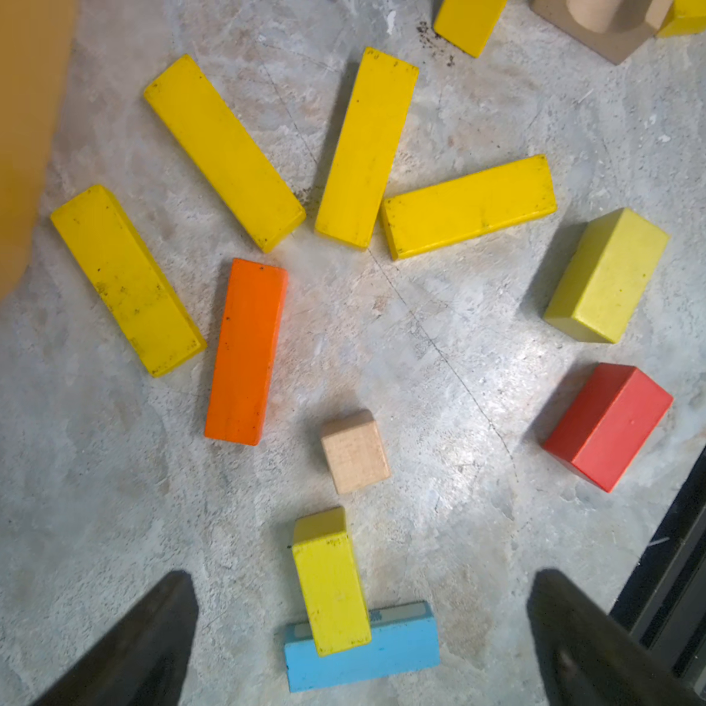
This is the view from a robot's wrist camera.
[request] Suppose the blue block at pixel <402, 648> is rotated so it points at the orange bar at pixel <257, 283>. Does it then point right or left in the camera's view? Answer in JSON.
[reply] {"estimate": "left"}
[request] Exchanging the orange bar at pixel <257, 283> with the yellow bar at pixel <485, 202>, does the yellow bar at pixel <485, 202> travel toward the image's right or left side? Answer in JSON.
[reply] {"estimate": "left"}
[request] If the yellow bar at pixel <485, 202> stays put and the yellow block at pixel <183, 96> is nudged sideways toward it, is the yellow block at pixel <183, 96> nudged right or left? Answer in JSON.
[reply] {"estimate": "right"}
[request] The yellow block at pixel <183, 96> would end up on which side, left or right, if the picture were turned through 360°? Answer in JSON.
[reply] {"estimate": "left"}
